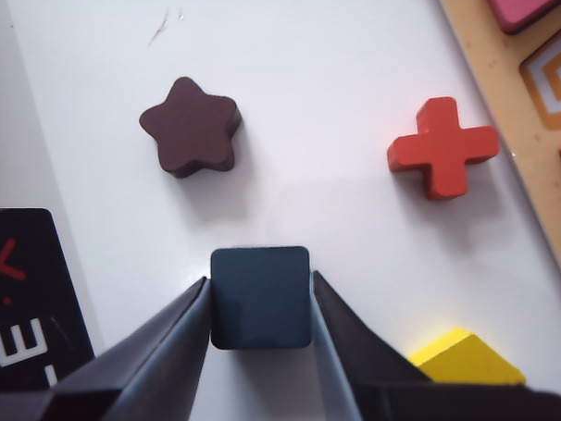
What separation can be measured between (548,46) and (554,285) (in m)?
0.08

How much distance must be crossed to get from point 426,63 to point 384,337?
3.81 inches

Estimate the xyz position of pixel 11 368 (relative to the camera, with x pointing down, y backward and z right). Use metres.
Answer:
(0.073, -0.194, -0.123)

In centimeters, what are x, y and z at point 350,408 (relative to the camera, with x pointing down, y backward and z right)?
(3.3, -7.0, 1.2)

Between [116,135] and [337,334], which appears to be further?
[116,135]

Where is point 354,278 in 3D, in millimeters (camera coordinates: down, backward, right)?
(24, -147, 26)

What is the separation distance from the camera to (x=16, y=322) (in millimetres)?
195

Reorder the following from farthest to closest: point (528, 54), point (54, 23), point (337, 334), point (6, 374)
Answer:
point (6, 374), point (54, 23), point (528, 54), point (337, 334)

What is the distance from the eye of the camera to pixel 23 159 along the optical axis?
20.1 centimetres

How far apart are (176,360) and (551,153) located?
0.13 metres

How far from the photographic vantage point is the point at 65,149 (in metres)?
0.16

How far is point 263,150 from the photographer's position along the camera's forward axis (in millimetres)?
152

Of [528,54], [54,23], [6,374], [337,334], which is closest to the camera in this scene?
[337,334]

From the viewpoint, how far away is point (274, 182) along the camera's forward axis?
151 mm

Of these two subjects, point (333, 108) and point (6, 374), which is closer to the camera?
point (333, 108)

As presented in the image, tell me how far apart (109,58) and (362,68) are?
3.66 inches

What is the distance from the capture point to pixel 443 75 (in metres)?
0.15

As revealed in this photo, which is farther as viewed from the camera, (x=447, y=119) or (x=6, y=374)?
(x=6, y=374)

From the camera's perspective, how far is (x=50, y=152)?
15.7 cm

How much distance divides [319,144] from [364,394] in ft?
0.33

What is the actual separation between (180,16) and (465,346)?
0.495 feet

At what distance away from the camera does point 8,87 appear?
203mm

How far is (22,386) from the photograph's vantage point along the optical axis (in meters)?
0.19
